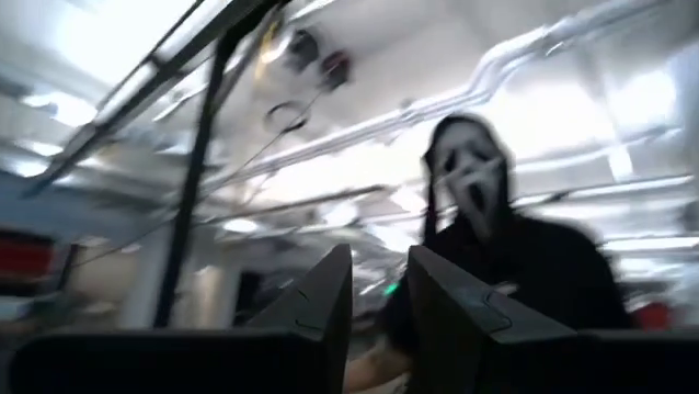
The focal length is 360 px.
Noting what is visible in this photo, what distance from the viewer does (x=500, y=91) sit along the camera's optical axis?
1.987 m

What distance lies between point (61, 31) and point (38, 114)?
977 millimetres

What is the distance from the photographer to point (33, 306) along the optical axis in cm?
227.0

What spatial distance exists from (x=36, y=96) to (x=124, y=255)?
1.553 meters

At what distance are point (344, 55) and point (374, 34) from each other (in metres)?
0.209

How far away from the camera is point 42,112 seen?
2.463 meters

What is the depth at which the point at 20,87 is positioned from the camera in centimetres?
226.4

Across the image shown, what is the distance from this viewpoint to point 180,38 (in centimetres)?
157.9

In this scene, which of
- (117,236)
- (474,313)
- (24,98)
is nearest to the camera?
(474,313)

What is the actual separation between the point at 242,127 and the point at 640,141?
102.51 inches

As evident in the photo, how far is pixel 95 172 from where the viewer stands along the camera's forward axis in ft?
10.463

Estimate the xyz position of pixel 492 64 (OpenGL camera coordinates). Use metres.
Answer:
(0.743, 0.688, -1.835)

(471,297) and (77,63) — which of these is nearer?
(471,297)

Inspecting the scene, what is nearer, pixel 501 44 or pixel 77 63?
pixel 501 44

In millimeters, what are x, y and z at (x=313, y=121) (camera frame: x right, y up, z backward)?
(-243, 517, -2437)

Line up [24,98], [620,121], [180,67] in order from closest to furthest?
[180,67] < [620,121] < [24,98]

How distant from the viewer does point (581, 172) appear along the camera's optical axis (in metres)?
2.495

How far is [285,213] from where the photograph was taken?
3703 mm

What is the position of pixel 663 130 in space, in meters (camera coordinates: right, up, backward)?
(1.823, 0.388, -2.030)

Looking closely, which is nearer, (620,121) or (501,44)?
(501,44)

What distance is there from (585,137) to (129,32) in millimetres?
2642

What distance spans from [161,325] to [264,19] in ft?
2.161

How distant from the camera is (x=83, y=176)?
3205 mm
